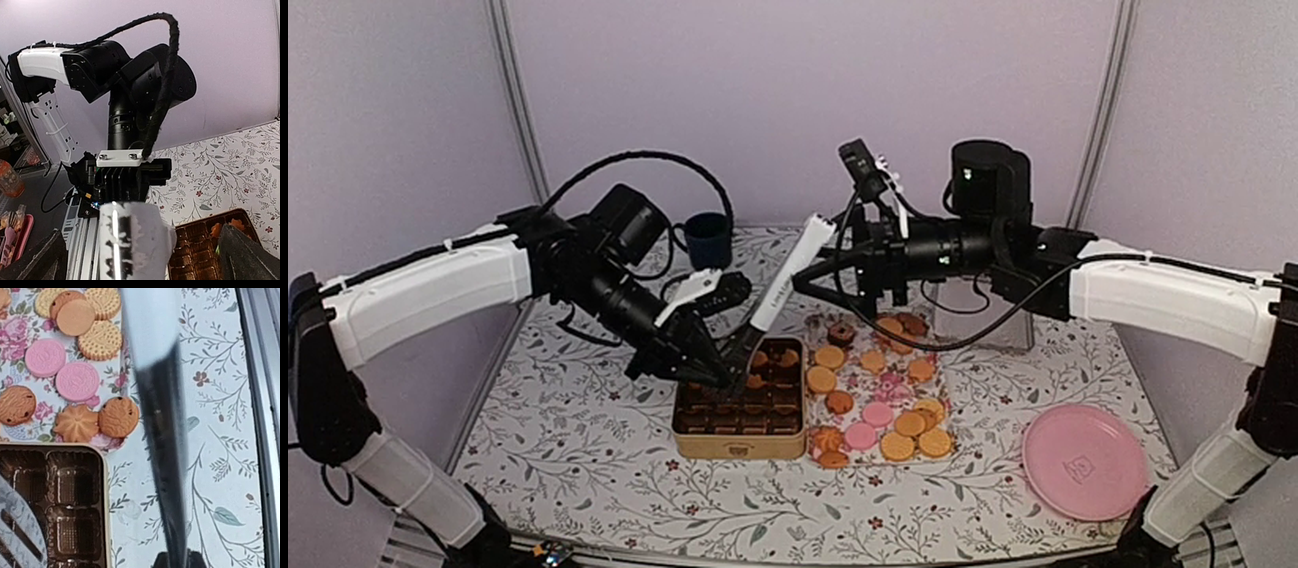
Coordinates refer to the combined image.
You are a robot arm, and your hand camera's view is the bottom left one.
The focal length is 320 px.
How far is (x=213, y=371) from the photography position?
0.346 metres

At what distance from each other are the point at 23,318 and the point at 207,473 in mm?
265

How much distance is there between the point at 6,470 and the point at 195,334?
0.253 metres

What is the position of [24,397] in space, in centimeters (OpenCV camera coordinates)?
(-11.5, -2.9, 30.4)

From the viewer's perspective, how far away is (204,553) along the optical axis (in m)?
0.282

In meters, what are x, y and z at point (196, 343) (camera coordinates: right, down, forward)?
(0.064, -0.098, 0.356)

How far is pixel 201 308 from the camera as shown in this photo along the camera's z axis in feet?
1.229

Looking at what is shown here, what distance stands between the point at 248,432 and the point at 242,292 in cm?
20.2

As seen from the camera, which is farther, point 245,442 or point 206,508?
point 245,442

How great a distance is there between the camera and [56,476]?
0.905 feet

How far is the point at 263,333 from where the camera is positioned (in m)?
0.372

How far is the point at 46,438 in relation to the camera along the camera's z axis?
301mm

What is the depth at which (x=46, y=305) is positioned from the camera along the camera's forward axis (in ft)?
1.117

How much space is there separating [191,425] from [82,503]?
0.134m

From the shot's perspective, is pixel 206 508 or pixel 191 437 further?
pixel 191 437

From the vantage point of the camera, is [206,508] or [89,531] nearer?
[89,531]

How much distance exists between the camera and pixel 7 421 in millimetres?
295
